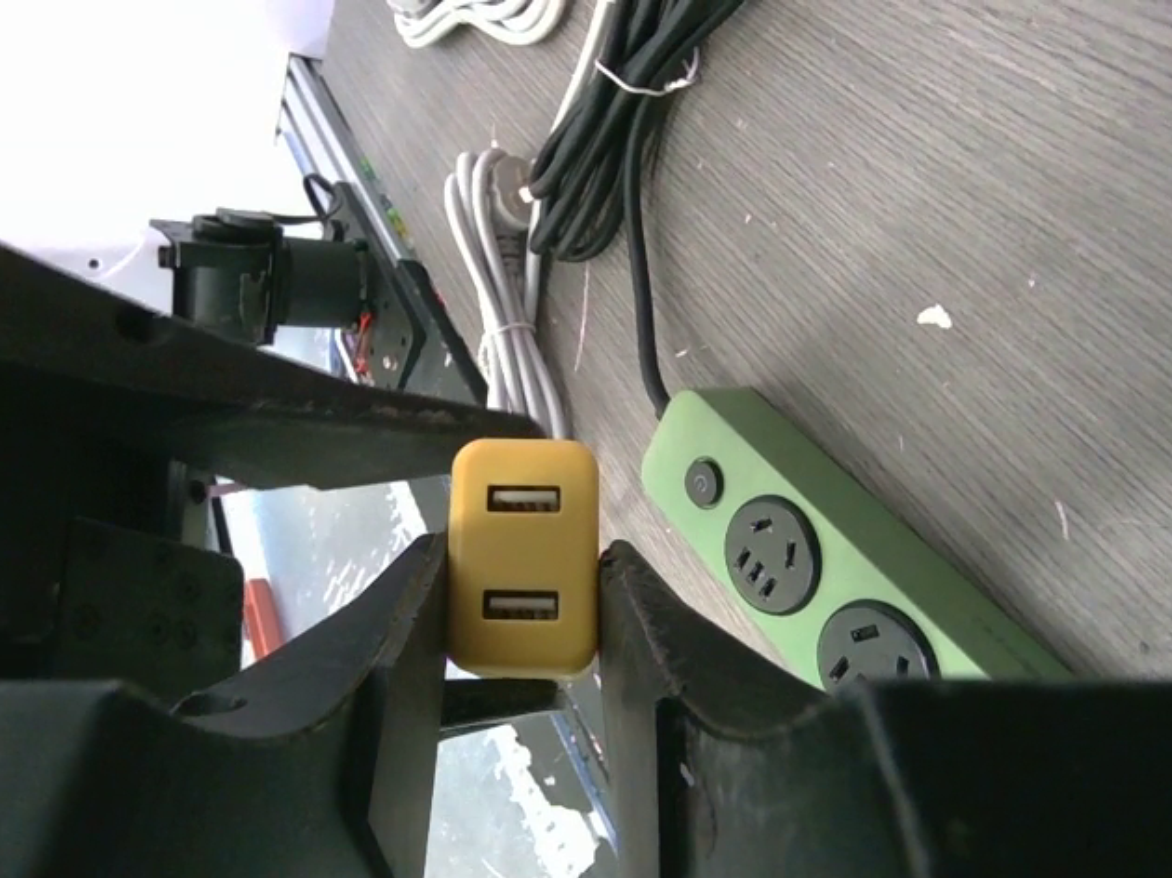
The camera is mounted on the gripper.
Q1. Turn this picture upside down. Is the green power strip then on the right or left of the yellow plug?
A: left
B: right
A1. A

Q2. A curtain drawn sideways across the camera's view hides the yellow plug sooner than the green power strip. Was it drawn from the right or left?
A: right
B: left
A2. B

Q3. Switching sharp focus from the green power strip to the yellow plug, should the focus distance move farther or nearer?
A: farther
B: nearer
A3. B

